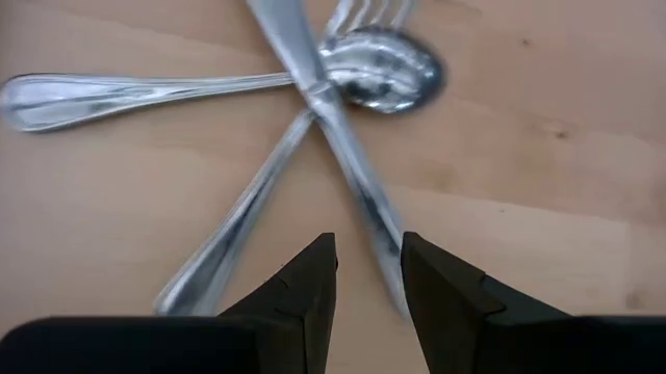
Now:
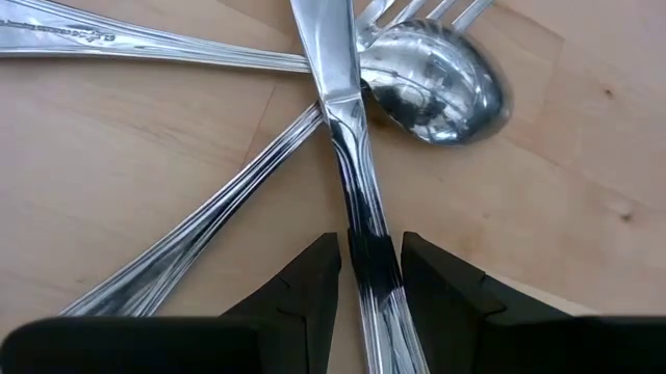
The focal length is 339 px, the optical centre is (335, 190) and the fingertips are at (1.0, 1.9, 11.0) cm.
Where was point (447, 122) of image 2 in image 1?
[402, 95]
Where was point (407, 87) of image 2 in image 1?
[366, 77]
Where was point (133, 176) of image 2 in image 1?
[193, 180]
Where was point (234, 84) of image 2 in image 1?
[246, 103]
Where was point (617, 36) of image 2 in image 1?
out of view
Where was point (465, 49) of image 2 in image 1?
[404, 40]
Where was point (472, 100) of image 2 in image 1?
[417, 75]
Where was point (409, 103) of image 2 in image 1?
[370, 88]
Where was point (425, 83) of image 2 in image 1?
[378, 71]
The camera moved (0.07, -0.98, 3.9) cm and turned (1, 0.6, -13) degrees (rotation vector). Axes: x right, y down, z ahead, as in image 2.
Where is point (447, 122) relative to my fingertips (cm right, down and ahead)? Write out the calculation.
In image 1: (402, 95)
Lens distortion: small
Without the rotation = (402, 95) rotated by (-1, -0.6, 13) degrees = (417, 118)
Disparity in x = 417 − 447 = -30 px
Pixels from centre = 417 − 335 = 82 px
Depth = (focal length × move right − pixels from centre × move ahead) ÷ disparity = (339 × 0.07 − 82 × 3.9) ÷ (-30) = (23.73 − 319.8) ÷ (-30) = -296.07 ÷ (-30) = 9.9 cm
Right of the camera = (x − centre x) × depth ÷ focal length = (447 − 335) × 9.9 ÷ 339 = 3.3 cm
Down from the camera = (y − centre y) × depth ÷ focal length = (122 − 190) × 9.9 ÷ 339 = -2.0 cm
From the fingertips = (right, down, depth) − fingertips = (3.3, -2.0, 9.9) − (1.0, 1.9, 11.0) = (2.3, -3.9, -1.1) cm
Between the fingers? no
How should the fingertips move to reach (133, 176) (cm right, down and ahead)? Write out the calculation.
In image 1: (193, 180)
Lens distortion: small
Without the rotation = (193, 180) rotated by (-1, -0.6, 13) degrees = (194, 154)
Disparity in x = 194 − 133 = 61 px
Pixels from centre = 194 − 335 = -141 px
Depth = (focal length × move right − pixels from centre × move ahead) ÷ disparity = (339 × 0.07 − (-141) × 3.9) ÷ 61 = (23.73 − (-549.9)) ÷ 61 = 573.63 ÷ 61 = 9.4 cm
Right of the camera = (x − centre x) × depth ÷ focal length = (133 − 335) × 9.4 ÷ 339 = -5.6 cm
Down from the camera = (y − centre y) × depth ÷ focal length = (176 − 190) × 9.4 ÷ 339 = -0.4 cm
From the fingertips = (right, down, depth) − fingertips = (-5.6, -0.4, 9.4) − (1.0, 1.9, 11.0) = (-6.6, -2.3, -1.6) cm
Between the fingers? no
